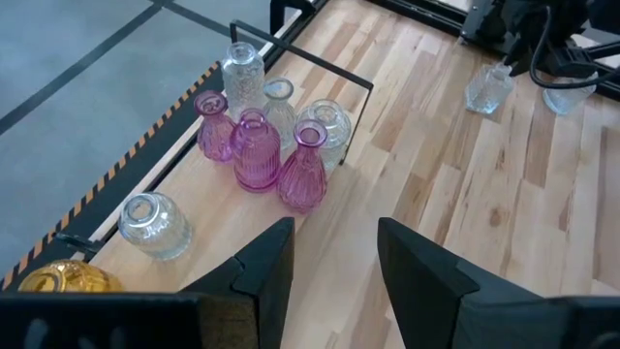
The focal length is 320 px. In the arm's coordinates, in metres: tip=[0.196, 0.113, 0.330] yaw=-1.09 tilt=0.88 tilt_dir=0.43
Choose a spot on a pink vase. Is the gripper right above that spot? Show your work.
Pink vase: pixel (302, 184)
Spot straight below the gripper: (303, 324)
Gap right in the picture ≈ -0.008 m
Gap up in the picture ≈ 0.150 m
Picture right, in the arm's axes = (cos(yaw), sin(yaw)) = (cos(-1.09), sin(-1.09)) = (0.462, -0.887)
Picture up, in the arm's axes = (-sin(yaw), cos(yaw)) = (0.887, 0.462)
Move = gap right · picture right + gap up · picture up = -0.008 · (0.462, -0.887) + 0.150 · (0.887, 0.462) = (0.129, 0.076) m
Target = tip + move = (0.196, 0.113) + (0.129, 0.076) = (0.325, 0.189) m
Distance to move = √(0.129² + 0.076²) = 0.150 m
Lined up (within 0.02 m)? 0.150 ≥ 0.02, so no
